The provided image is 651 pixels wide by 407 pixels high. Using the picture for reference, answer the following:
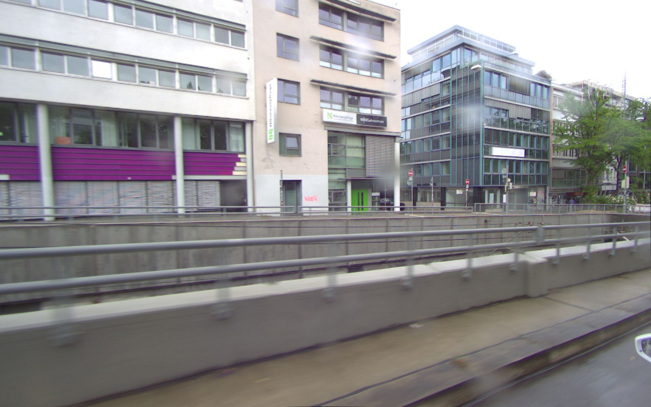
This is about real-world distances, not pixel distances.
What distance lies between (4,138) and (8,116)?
1349 millimetres

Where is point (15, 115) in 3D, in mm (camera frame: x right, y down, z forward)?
(-16079, -4487, 17154)

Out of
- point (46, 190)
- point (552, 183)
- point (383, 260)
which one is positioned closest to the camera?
point (383, 260)

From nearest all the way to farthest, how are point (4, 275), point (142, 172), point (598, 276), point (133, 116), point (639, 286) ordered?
point (639, 286), point (598, 276), point (4, 275), point (142, 172), point (133, 116)

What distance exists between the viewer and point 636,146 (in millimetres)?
40633

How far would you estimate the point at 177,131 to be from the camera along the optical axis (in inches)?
805

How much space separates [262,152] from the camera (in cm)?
2301

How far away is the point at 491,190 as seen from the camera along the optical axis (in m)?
38.6

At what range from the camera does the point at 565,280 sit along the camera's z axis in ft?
18.1

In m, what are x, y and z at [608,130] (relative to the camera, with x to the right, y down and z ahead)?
(30.76, -7.91, 36.56)

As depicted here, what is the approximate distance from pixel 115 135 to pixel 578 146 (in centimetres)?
5064

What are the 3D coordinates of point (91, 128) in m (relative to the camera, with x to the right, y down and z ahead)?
(-13.31, -4.19, 18.81)

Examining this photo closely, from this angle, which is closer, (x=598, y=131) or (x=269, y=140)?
(x=269, y=140)

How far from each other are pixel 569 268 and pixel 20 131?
2805cm

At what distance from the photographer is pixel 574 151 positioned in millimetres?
40412

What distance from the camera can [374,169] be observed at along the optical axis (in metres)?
28.9

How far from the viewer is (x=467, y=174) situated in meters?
35.6

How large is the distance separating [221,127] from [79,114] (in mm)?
8982

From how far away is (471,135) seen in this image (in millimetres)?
36785

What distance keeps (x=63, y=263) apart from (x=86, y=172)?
493 inches

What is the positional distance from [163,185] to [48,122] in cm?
636

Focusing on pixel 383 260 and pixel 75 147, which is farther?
pixel 75 147

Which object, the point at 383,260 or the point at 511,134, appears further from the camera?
the point at 511,134
